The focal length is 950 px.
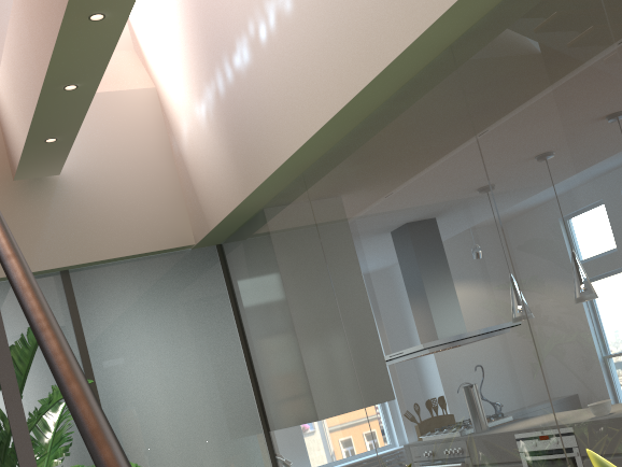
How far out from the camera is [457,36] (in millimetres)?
2730

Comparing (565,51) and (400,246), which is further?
(400,246)

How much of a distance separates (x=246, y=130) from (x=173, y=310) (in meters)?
1.22

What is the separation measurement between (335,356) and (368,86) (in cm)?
130

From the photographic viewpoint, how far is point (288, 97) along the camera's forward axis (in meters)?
3.50

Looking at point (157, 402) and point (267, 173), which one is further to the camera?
point (157, 402)

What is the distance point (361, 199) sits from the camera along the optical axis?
344 centimetres

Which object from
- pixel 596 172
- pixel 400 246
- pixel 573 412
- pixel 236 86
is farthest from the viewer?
pixel 236 86

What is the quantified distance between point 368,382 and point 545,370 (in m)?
1.13

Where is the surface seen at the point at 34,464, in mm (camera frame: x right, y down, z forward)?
(-385, 324, 1356)

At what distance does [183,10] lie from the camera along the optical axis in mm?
4357

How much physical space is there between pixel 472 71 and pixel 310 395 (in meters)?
1.93

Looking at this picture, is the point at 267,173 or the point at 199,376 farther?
the point at 199,376

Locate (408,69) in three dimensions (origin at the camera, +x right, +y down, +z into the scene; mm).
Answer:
(296, -496, 2914)

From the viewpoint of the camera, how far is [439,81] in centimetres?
286

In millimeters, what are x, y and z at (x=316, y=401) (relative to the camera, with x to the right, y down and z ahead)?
(25, 731, 4120)

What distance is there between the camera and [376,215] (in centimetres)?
336

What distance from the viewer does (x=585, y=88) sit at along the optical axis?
2.29 meters

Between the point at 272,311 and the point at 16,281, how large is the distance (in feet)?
11.1

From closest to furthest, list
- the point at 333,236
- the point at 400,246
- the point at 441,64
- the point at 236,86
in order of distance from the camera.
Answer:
the point at 441,64, the point at 400,246, the point at 333,236, the point at 236,86

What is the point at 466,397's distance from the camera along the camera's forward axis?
3004mm

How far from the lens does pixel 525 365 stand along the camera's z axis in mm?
2686

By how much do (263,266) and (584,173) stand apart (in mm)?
2289
